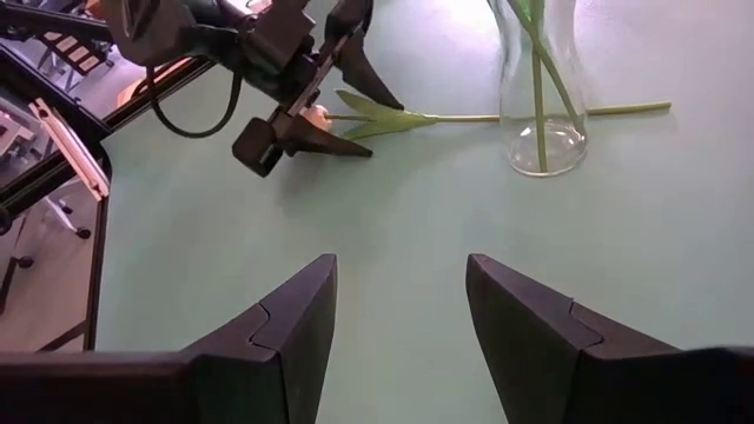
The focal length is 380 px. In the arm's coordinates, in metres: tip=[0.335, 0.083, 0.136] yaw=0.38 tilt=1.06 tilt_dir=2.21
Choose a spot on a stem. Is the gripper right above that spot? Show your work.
Stem: at (543, 169)
Where the gripper would land: (499, 380)
Offset right in the picture: about 0.057 m
Offset up in the picture: about 0.134 m
Picture right, in the arm's axes = (cos(yaw), sin(yaw)) = (cos(0.38), sin(0.38)) = (0.929, 0.371)
Picture up, in the arm's axes = (-sin(yaw), cos(yaw)) = (-0.371, 0.929)
Move = offset right * picture right + offset up * picture up = 0.057 * (0.929, 0.371) + 0.134 * (-0.371, 0.929) = (0.003, 0.146) m
New position = tip + move = (0.335, 0.083) + (0.003, 0.146) = (0.338, 0.229) m
Distance to move = sqrt(0.003^2 + 0.146^2) = 0.146 m
Lined up (within 0.02 m)? 0.146 >= 0.02, so no
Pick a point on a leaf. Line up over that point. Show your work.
Leaf: at (359, 104)
Where the gripper would land: (499, 380)
Offset right in the picture: about -0.077 m
Offset up in the picture: about 0.242 m
Picture right, in the arm's axes = (cos(yaw), sin(yaw)) = (cos(0.38), sin(0.38)) = (0.929, 0.371)
Picture up, in the arm's axes = (-sin(yaw), cos(yaw)) = (-0.371, 0.929)
Move = offset right * picture right + offset up * picture up = -0.077 * (0.929, 0.371) + 0.242 * (-0.371, 0.929) = (-0.161, 0.196) m
New position = tip + move = (0.335, 0.083) + (-0.161, 0.196) = (0.174, 0.279) m
Distance to move = sqrt((-0.161)^2 + 0.196^2) = 0.254 m
Lined up to begin with (within 0.02 m)? 0.254 >= 0.02, so no
